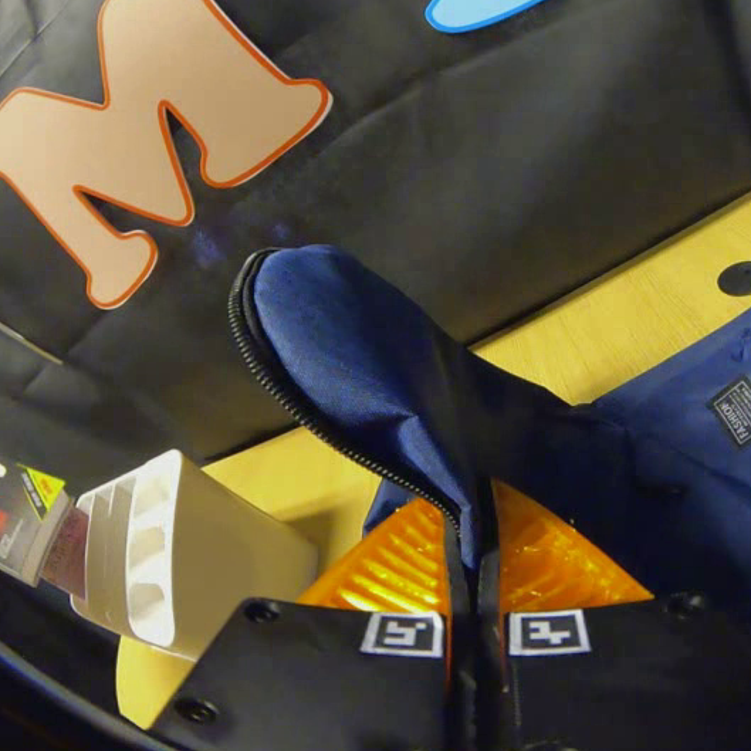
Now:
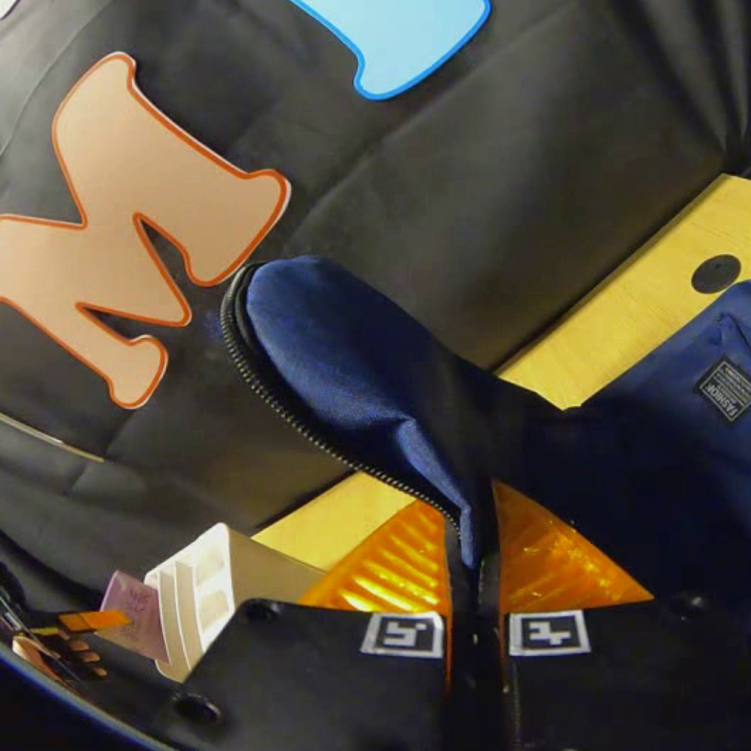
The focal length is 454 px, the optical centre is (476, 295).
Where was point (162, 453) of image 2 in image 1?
[126, 364]
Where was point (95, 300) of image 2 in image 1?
[95, 185]
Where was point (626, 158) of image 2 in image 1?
[678, 146]
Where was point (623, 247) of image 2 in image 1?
[652, 234]
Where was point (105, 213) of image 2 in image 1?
[130, 97]
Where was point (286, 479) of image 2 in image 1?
[253, 412]
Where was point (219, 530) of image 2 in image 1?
[171, 458]
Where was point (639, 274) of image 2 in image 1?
[664, 263]
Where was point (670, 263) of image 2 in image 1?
[698, 259]
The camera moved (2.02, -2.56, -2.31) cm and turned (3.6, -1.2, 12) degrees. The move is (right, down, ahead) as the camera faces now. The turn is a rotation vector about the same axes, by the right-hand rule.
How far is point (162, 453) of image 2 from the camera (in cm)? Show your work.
In image 1: (126, 364)
Lens distortion: too large to triangulate
Depth by eye: about 47.7 cm
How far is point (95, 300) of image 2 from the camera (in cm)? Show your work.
In image 1: (95, 185)
Lens distortion: too large to triangulate
Depth by eye: about 36.9 cm
